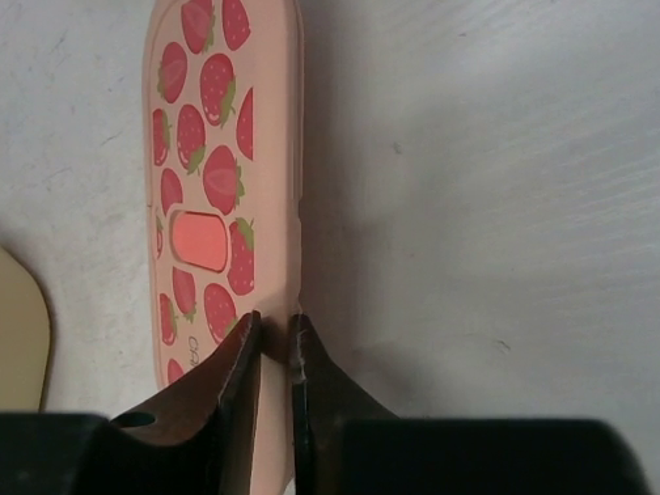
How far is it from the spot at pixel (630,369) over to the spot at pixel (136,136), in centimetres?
approx. 20.3 cm
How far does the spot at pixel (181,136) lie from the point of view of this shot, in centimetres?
approx. 18.0 cm
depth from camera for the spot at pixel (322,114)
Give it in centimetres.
approx. 17.4 cm
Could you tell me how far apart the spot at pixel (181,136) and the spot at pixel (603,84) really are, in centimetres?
approx. 13.0 cm
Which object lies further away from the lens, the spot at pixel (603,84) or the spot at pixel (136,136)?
the spot at pixel (136,136)
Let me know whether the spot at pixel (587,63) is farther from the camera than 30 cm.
no
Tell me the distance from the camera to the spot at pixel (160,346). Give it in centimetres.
approx. 21.0 cm
